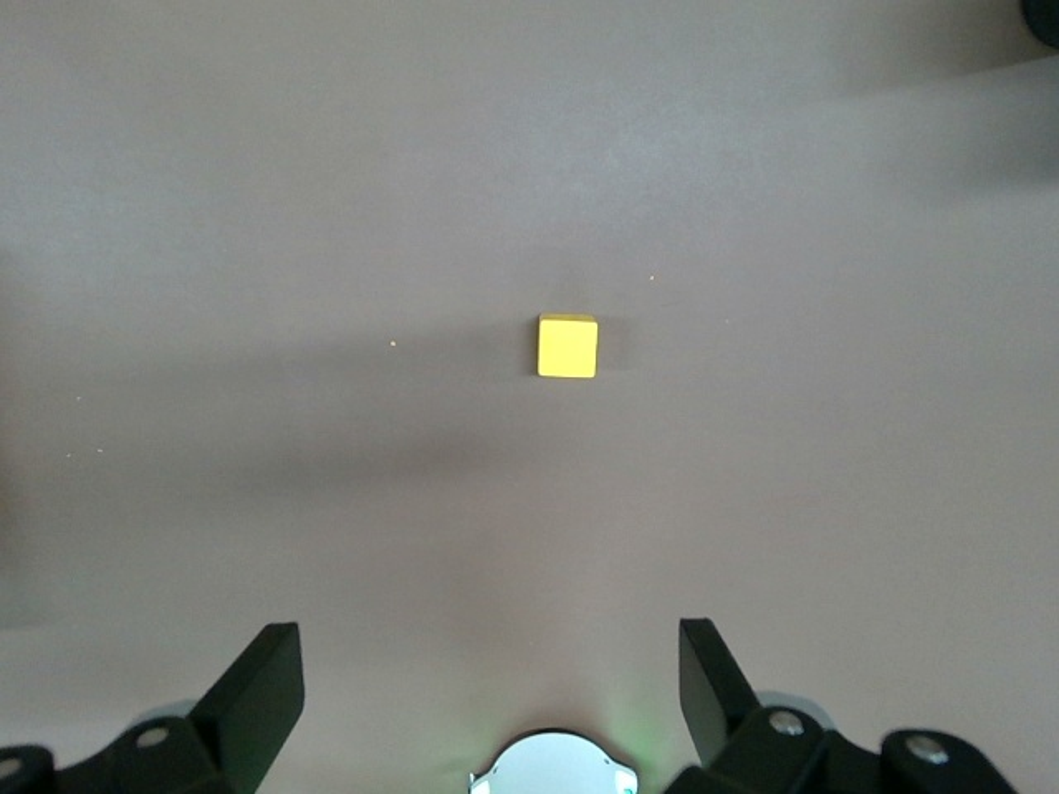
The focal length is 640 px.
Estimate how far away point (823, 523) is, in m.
0.646
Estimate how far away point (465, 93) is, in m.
0.546
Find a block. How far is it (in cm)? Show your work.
Pixel: (565, 351)
Opposite edges: (567, 315), (567, 376)
Apparent span = 376 - 315 = 61 px
Actual span ≈ 5.3 cm
Distance from the camera = focal length × actual span / apparent span = 640 × 5.3 / 61 = 55.6 cm
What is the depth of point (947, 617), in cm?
67.3
